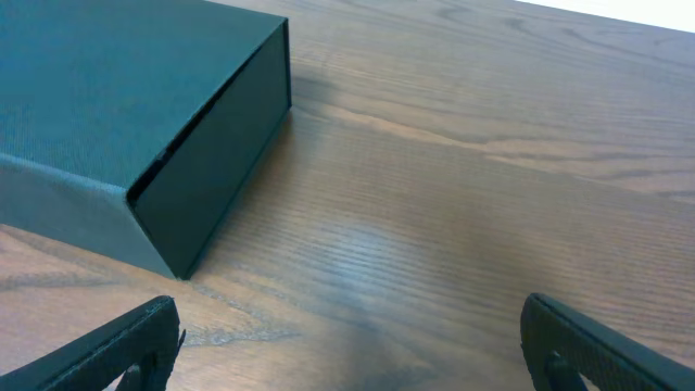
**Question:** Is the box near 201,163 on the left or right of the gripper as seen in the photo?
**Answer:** Left

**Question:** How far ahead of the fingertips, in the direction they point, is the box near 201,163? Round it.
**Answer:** 0.11 metres

